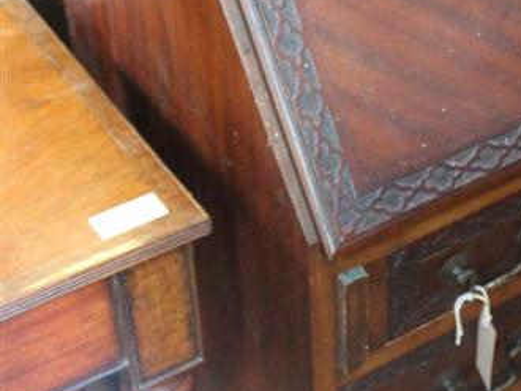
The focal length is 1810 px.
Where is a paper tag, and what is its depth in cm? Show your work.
Pixel: (482, 331)
Edges: (471, 290), (490, 390)
Size in pixels = √((490 − 471)² + (390 − 290)²) = 102 px
Actual size ≈ 9.1 cm
Depth = focal length × actual size / size in pixels = 1810 × 9.1 / 102 = 161.5 cm
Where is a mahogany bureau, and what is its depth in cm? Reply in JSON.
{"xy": [450, 52], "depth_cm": 149.8}
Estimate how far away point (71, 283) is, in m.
1.431
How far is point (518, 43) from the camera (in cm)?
153.0
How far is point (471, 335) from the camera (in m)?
1.655
